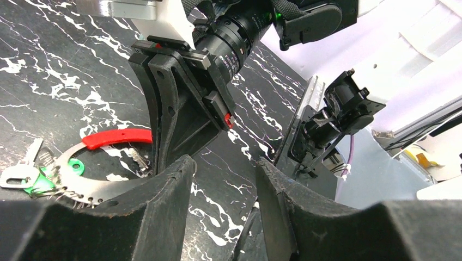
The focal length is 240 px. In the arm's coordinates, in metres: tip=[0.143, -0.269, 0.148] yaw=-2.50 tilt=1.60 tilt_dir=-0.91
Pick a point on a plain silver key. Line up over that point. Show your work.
Plain silver key: at (23, 171)
Going straight down, the gripper lands at: (155, 227)
Error right in the image ≈ -0.125 m
Error up in the image ≈ 0.023 m
Image right, in the arm's axes = (cos(yaw), sin(yaw)) = (cos(-2.50), sin(-2.50)) = (-0.801, -0.598)
Image up, in the arm's axes = (-sin(yaw), cos(yaw)) = (0.598, -0.801)
Move = error right × image right + error up × image up = -0.125 × (-0.801, -0.598) + 0.023 × (0.598, -0.801) = (0.114, 0.056) m
Goal = tip + move = (0.143, -0.269) + (0.114, 0.056) = (0.257, -0.213) m
Distance to move = √(0.114² + 0.056²) = 0.127 m
Lined up to begin with (within 0.02 m)? 0.127 ≥ 0.02, so no
